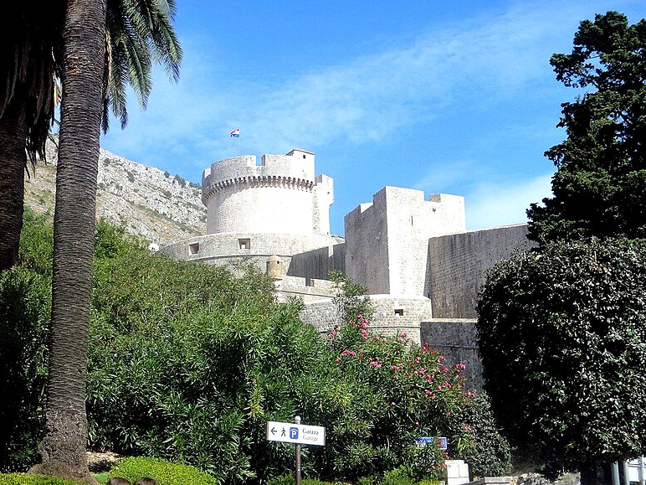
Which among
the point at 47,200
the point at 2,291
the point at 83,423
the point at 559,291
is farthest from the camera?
the point at 47,200

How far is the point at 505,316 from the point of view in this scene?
1590cm

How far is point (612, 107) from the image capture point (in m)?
18.5

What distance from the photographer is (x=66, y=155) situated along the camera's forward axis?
10.4 meters

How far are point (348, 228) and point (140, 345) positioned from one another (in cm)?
2223

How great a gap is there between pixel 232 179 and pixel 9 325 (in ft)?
108

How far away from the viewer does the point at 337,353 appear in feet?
53.4

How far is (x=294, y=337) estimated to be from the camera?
1373 centimetres

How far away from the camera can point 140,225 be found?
71170mm

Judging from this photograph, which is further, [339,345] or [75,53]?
[339,345]

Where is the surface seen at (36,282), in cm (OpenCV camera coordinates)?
(-487, 68, 1384)

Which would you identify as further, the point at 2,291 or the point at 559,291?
the point at 559,291

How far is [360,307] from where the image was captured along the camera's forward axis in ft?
78.4

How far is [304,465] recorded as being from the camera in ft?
44.8

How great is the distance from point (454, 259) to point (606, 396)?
1716 cm

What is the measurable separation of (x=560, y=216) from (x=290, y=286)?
1504cm

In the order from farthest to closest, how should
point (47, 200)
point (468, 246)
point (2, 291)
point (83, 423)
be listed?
point (47, 200)
point (468, 246)
point (2, 291)
point (83, 423)

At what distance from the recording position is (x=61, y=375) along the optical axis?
384 inches

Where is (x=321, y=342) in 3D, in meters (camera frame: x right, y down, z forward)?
(-0.02, 1.84, 15.12)

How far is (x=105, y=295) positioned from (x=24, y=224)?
29.4ft

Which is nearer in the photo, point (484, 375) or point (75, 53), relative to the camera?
point (75, 53)

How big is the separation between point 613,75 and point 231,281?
12.7 metres

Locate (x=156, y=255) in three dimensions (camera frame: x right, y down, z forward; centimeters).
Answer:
(-564, 46, 2771)
